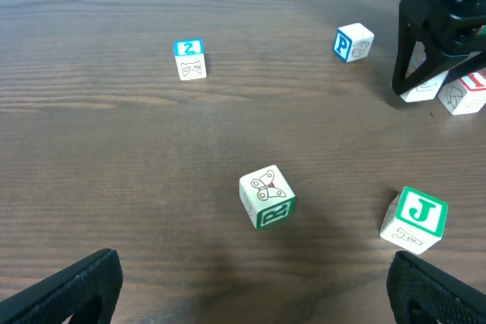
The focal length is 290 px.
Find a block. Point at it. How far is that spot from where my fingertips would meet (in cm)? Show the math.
Where the fingertips would meet: at (249, 266), depth ≈ 9.5 cm
Block: at (266, 194), depth ≈ 19.9 cm
Ahead = object depth - fingertip depth = 19.9 - 9.5 = 10.4 cm
Right of the fingertips ≈ 1.1 cm
Down from the fingertips ≈ -1.2 cm
Straight-line distance = √(ahead² + right² + down²) = √(10.4² + 1.1² + (-1.2)²) = 10.5 cm
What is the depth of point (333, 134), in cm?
27.3
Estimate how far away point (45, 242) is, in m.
0.210
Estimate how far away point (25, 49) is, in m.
0.356
